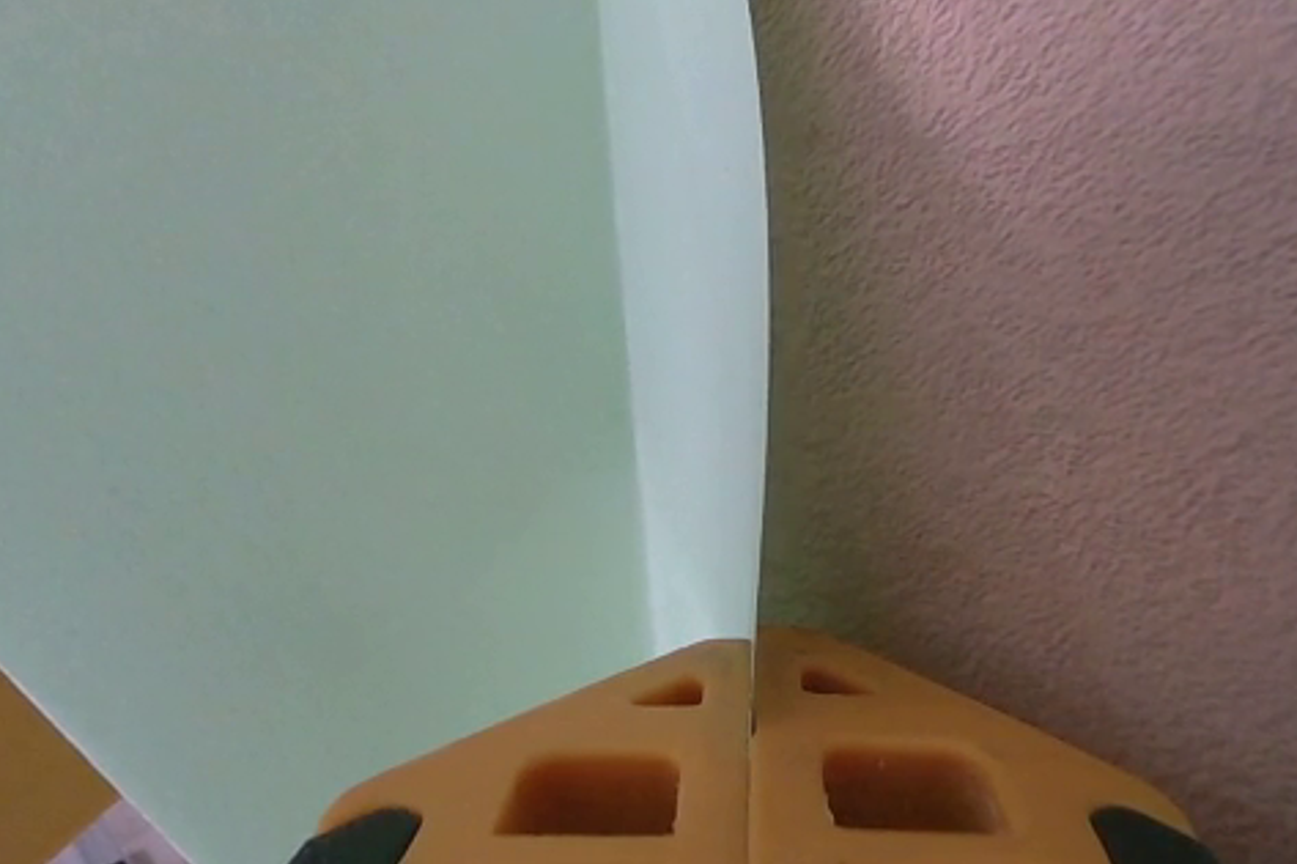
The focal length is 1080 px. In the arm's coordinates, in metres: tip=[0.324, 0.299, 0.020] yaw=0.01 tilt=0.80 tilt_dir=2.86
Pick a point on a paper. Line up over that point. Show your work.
Paper: pixel (327, 327)
Where the gripper would land: (819, 645)
Gap right in the picture ≈ -0.041 m
Gap up in the picture ≈ 0.027 m
Picture right, in the arm's axes = (cos(yaw), sin(yaw)) = (cos(0.01), sin(0.01)) = (1.000, 0.010)
Picture up, in the arm's axes = (-sin(yaw), cos(yaw)) = (-0.010, 1.000)
Move = gap right * picture right + gap up * picture up = -0.041 * (1.000, 0.010) + 0.027 * (-0.010, 1.000) = (-0.041, 0.027) m
Target = tip + move = (0.324, 0.299) + (-0.041, 0.027) = (0.283, 0.326) m
Distance to move = sqrt((-0.041)^2 + 0.027^2) = 0.049 m
Lined up before the move (within 0.02 m)? 0.049 >= 0.02, so no
